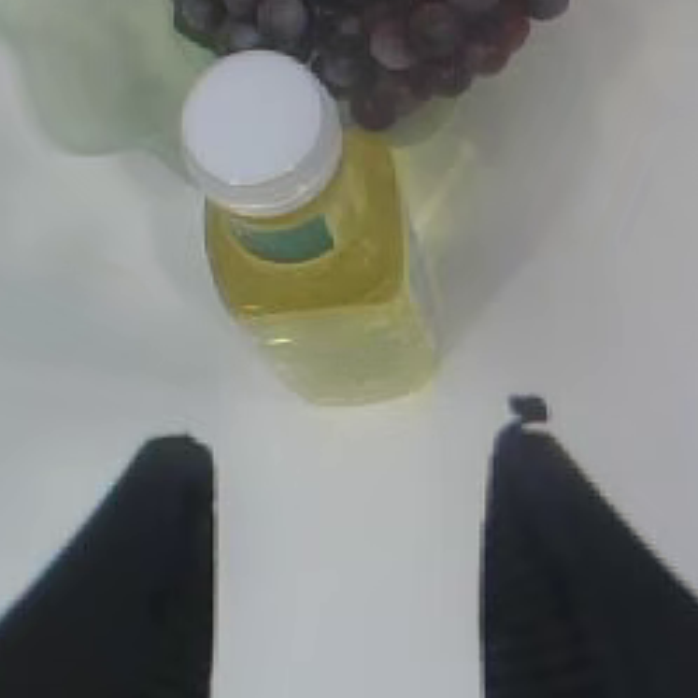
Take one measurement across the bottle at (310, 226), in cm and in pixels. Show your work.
True span ~ 6.0 cm
Endpoints: (210, 253), (402, 203)
Apparent span = sqrt((402 - 210)**2 + (253 - 203)**2) = 198 px
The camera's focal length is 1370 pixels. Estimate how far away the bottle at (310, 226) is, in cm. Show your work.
Distance = focal length * true span / apparent span = 1370 * 6.0 / 198 = 41.5 cm
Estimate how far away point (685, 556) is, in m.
0.484
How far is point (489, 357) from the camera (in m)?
0.524
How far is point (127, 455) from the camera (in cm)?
53.3
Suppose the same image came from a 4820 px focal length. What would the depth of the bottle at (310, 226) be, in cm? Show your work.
Distance = focal length * true span / apparent span = 4820 * 6.0 / 198 = 146.1 cm
